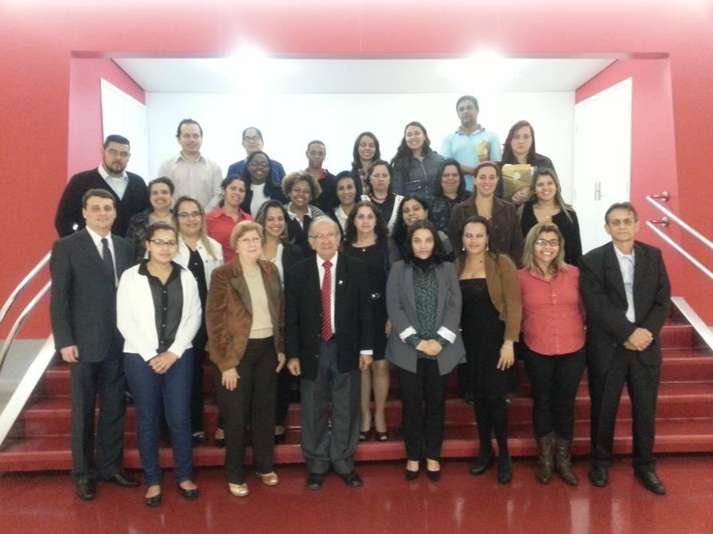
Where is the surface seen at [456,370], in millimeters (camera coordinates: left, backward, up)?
(-730, -4023, -757)

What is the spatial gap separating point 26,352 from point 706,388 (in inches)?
206

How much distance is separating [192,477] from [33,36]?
3.61 m

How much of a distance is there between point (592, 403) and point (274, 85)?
5.51 metres

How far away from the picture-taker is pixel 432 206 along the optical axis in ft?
12.9

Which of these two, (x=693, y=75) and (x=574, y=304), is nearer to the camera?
(x=574, y=304)

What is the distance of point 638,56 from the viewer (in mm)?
4691

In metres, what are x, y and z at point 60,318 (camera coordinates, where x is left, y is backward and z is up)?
(1.60, -2.97, -0.28)

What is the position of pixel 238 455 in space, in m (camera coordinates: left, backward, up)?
(0.67, -3.13, -1.07)

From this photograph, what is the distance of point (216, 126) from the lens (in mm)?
7492

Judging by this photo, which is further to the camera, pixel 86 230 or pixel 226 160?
pixel 226 160

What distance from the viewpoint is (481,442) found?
3328mm

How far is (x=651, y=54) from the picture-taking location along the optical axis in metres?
4.65

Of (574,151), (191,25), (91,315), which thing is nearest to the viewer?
(91,315)

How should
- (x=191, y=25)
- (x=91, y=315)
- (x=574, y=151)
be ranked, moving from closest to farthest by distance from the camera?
(x=91, y=315) → (x=191, y=25) → (x=574, y=151)

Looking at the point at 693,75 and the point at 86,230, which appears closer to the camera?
the point at 86,230

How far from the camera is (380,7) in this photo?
4.56 metres

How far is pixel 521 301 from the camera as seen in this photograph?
10.3ft

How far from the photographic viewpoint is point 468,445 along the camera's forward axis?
351cm

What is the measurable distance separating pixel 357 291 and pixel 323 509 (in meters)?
1.21

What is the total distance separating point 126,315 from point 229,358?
23.3 inches

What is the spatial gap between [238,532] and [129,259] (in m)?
1.62

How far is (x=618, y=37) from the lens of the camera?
461cm
